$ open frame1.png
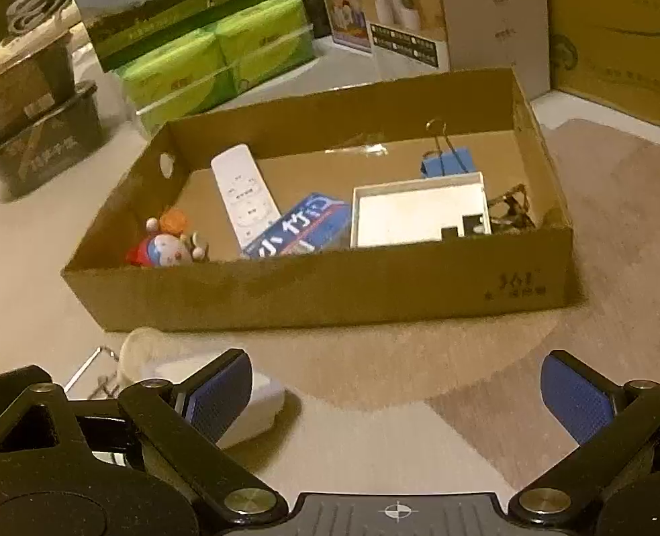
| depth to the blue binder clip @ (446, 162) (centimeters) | 38.1 |
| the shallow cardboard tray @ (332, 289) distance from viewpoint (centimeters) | 28.7 |
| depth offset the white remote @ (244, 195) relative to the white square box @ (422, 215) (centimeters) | 9.7 |
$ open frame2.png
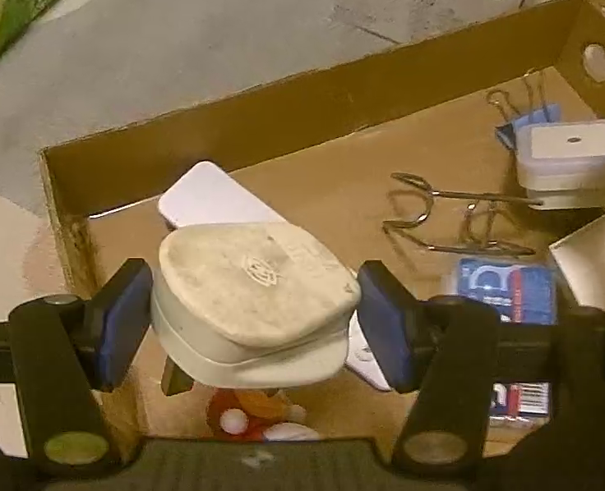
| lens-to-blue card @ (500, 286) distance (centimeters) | 27.3 |
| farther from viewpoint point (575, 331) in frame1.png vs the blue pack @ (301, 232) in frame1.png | blue pack @ (301, 232) in frame1.png |
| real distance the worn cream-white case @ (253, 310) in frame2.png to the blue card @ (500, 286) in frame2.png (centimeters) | 17.2 |
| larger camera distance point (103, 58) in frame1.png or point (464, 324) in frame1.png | point (103, 58) in frame1.png |
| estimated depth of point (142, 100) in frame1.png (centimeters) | 55.9 |
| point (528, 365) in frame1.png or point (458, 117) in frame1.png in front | point (528, 365) in frame1.png |
